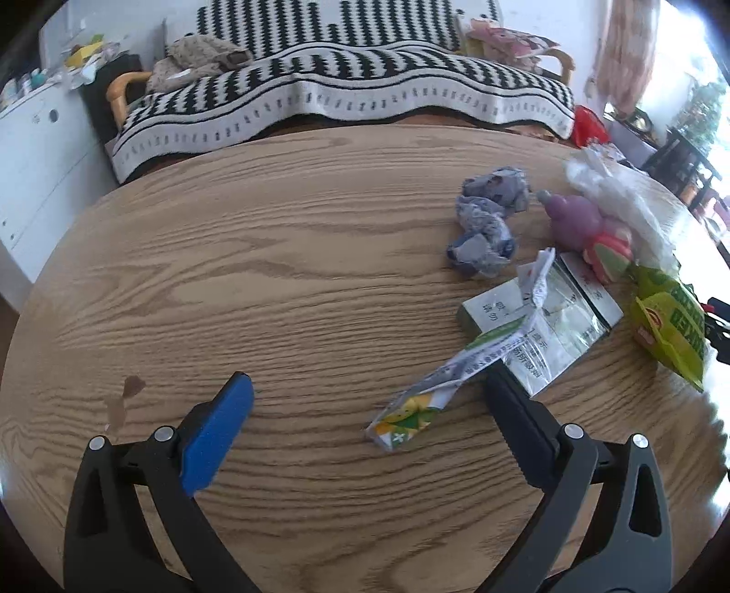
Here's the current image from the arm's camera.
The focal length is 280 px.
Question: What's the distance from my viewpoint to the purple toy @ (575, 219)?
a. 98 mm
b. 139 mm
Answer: b.

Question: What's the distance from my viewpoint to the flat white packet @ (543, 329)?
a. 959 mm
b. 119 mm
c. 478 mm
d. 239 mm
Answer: b.

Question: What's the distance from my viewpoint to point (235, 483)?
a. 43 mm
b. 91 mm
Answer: b.

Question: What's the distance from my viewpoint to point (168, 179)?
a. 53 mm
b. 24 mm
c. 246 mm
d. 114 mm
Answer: c.

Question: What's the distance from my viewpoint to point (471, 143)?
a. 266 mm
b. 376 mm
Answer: a.

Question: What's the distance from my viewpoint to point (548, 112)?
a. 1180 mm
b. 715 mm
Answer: b.

